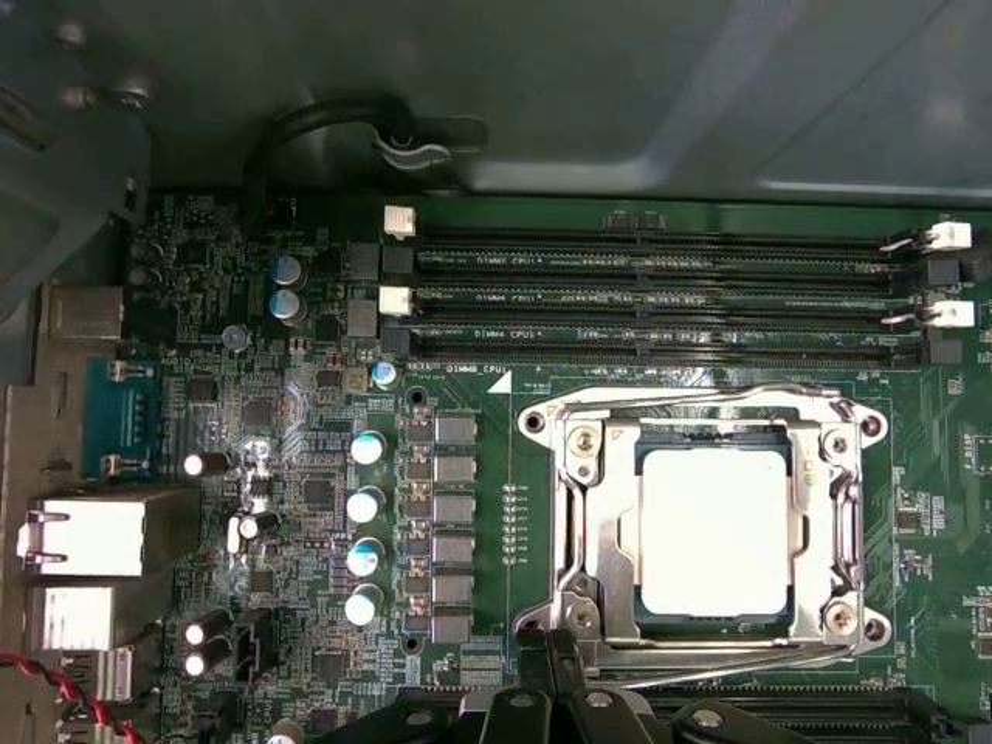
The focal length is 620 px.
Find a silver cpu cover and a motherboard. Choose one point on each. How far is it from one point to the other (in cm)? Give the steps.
Silver cpu cover: pixel (707, 520), depth ≈ 15.9 cm
Motherboard: pixel (679, 433), depth ≈ 16.3 cm
Difference across the image ≈ 2.3 cm
Depth difference = 16.3 − 15.9 = 0.4 cm
Distance = √(difference across the image² + depth difference²) = √(2.3² + 0.4²) = 2.3 cm
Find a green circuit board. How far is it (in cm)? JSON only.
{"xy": [298, 394], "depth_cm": 16.6}
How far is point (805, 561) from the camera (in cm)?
16.0
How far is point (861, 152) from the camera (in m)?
0.14
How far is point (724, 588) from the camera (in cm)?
15.8
